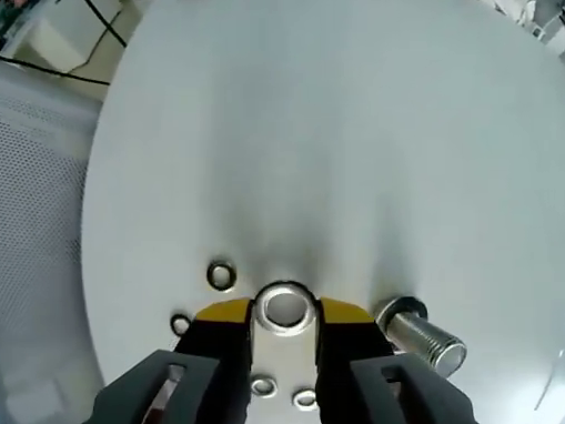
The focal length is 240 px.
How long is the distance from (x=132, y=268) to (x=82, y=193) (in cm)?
9.3

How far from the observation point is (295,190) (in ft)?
0.449

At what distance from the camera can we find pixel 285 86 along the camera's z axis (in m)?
0.147

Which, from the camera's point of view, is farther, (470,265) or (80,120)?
(80,120)

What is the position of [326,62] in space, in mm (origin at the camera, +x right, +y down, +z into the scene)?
(34, -110, 149)

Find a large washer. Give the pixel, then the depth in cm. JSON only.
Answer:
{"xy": [284, 305], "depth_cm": 12.9}

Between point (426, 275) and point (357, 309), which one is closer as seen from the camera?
point (357, 309)

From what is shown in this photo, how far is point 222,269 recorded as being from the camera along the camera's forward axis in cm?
13.3

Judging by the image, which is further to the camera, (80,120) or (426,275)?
(80,120)

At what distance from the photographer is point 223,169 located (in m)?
0.141

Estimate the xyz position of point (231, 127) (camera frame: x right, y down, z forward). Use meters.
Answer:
(-0.033, -0.055, 0.145)

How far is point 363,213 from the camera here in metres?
0.133

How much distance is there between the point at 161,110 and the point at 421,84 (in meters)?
0.204

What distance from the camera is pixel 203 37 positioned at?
0.161 metres

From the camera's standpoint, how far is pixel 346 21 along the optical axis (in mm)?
155

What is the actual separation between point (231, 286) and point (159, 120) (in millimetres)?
130

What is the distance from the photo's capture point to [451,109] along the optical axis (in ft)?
0.456

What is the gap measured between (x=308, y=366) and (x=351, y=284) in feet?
0.191
